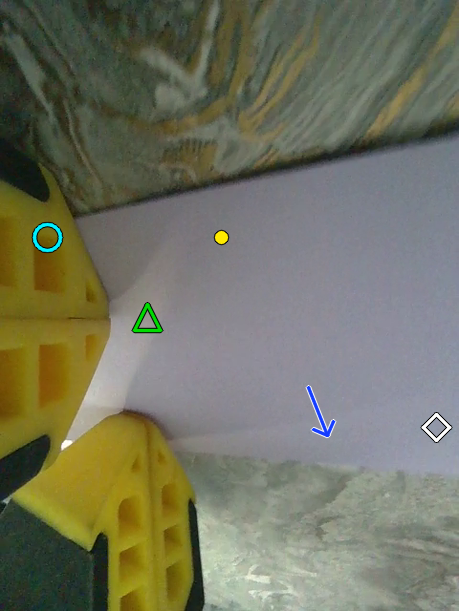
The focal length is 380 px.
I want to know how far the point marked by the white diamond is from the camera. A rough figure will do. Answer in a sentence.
By my estimate, the point marked by the white diamond is 0.09 meters from the camera.
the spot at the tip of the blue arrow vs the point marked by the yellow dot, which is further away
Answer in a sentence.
Between the spot at the tip of the blue arrow and the point marked by the yellow dot, the one lying at greater depth is the spot at the tip of the blue arrow.
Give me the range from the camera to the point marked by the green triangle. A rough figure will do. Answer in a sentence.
The point marked by the green triangle lies at roughly 0.09 meters from the camera.
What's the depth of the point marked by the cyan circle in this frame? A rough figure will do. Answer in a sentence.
By my estimate, the point marked by the cyan circle is 0.07 meters from the camera.
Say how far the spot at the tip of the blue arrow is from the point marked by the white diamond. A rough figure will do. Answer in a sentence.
The 3D distance between the spot at the tip of the blue arrow and the point marked by the white diamond comes to 0.03 meters.
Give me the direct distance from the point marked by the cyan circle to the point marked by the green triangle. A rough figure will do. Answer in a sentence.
The actual distance between the point marked by the cyan circle and the point marked by the green triangle is close to 0.03 meters.
